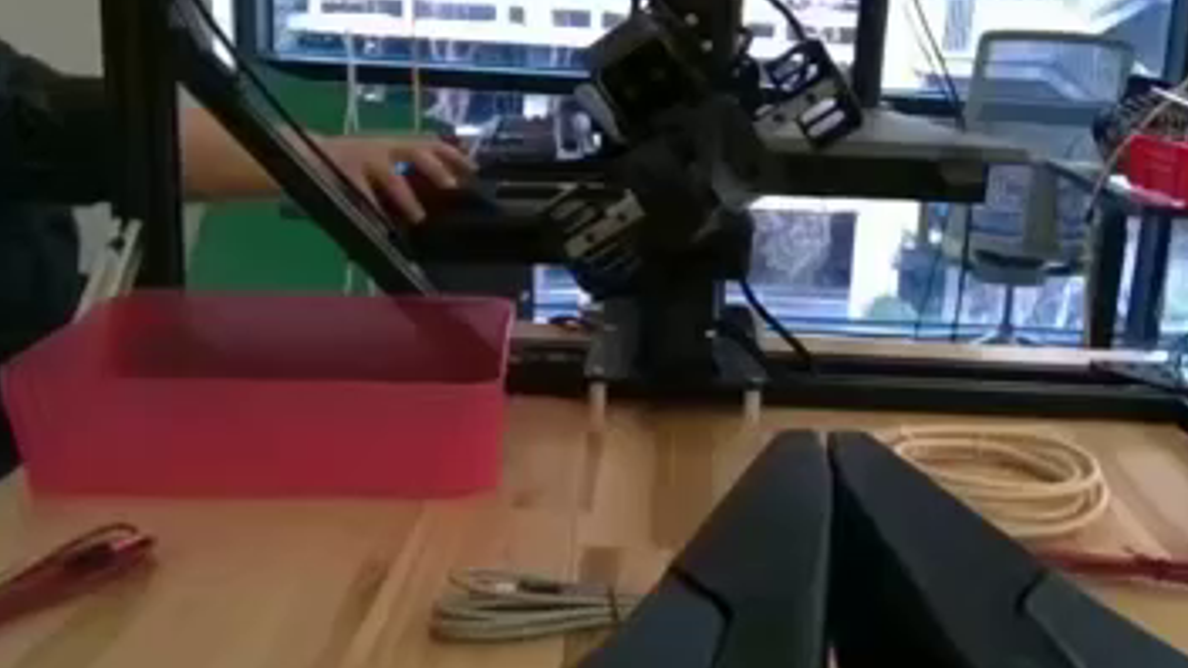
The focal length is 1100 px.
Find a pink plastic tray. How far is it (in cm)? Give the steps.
Pixel: (197, 396)
Edge pixels: (1, 391), (504, 399)
Span in pixels = sqrt((504 - 1)^2 + (399 - 391)^2) = 503 px
True span: about 24.9 cm
Depth = focal length * true span / span in pixels = 1100 * 24.9 / 503 = 54.5 cm
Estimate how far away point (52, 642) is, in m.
0.442
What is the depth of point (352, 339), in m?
0.741
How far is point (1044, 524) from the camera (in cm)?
59.1
